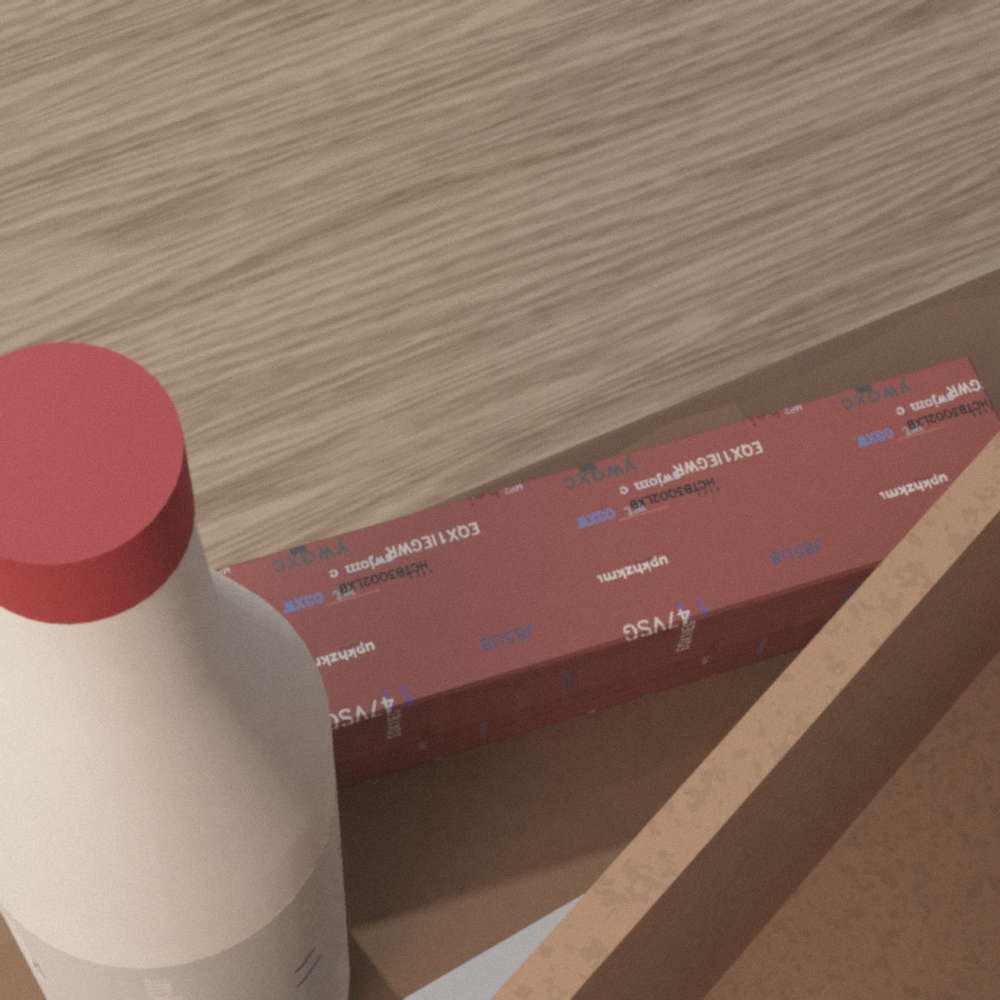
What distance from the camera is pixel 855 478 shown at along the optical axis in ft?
1.622

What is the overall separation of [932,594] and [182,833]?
0.380ft

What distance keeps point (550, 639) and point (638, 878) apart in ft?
0.534

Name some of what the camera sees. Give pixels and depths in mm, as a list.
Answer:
- box (616,570): 482 mm

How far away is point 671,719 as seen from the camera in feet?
1.665

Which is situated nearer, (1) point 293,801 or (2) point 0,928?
(1) point 293,801

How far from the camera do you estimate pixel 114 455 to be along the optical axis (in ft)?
0.890

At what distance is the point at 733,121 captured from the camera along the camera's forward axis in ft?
5.071

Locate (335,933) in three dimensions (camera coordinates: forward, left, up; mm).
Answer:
(419, 30, -79)

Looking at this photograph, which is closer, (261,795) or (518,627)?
(261,795)

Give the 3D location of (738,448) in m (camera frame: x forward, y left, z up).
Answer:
(0.497, -0.052, 0.011)

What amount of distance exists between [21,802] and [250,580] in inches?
6.08

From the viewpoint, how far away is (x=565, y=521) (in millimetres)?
487

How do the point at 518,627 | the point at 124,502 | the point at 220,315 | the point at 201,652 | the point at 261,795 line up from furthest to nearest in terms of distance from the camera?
the point at 220,315 → the point at 518,627 → the point at 261,795 → the point at 201,652 → the point at 124,502

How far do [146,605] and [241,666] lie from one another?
0.042 metres

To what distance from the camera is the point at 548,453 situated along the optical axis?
1.424 meters

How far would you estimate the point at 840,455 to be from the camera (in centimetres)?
49.7

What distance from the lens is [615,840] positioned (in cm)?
49.4
